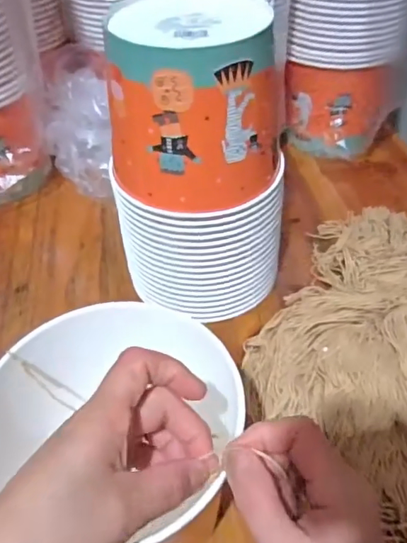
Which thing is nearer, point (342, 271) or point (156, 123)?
point (156, 123)

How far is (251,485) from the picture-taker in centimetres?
25.0

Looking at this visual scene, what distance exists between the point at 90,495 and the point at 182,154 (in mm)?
254

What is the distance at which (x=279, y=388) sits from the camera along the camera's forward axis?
429 mm

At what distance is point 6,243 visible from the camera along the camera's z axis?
24.72 inches

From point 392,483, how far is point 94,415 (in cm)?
22.9

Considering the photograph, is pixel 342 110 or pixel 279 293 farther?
pixel 342 110

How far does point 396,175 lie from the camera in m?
0.72

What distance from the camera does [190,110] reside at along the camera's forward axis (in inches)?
14.30

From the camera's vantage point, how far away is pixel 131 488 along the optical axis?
22.5 centimetres

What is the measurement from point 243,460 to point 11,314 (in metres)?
0.37

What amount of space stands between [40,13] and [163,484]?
0.64m

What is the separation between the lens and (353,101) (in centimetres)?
67.6

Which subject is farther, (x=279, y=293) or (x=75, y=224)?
(x=75, y=224)

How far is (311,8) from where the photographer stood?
1.981 feet

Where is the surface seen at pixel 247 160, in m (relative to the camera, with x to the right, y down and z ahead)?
(0.036, -0.091, 0.407)

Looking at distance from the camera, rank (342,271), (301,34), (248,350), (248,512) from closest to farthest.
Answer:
(248,512) < (248,350) < (342,271) < (301,34)

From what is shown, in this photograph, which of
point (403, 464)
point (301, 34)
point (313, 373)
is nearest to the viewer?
point (403, 464)

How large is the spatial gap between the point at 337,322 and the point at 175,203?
0.18m

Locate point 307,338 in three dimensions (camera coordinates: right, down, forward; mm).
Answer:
(94, 60, 449)

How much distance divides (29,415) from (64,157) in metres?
0.44

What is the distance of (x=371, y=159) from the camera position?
0.76 m

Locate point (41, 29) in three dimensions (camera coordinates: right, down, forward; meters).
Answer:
(-0.218, -0.325, 0.670)
